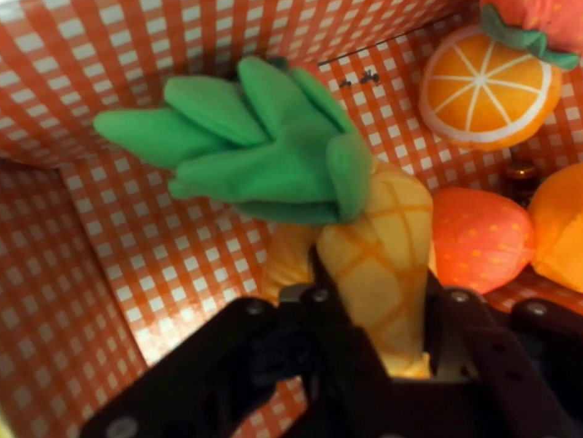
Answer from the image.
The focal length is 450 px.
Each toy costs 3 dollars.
Prompt: Which is at less depth: the point at column 445, row 393 or the cut-orange toy at column 482, row 89?
Response: the point at column 445, row 393

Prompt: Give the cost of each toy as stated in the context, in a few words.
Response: 3 dollars

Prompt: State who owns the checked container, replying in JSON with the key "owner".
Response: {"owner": "can't tell from the photo"}

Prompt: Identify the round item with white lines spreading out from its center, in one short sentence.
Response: It is a plush toy orange slice.

Prompt: Where along the depth axis is the pineapple plush at column 390, row 252, counting from the camera? Round it.
Response: 5 in

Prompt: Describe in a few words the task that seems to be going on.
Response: Handling plush fruit toys in a box

Prompt: What's the camera depth reading for the red dotted toy at column 482, row 239? Round it.
Response: 7 in

Prompt: From this vantage point, how far off is the point at column 524, row 100? Round it.
Response: 7 in

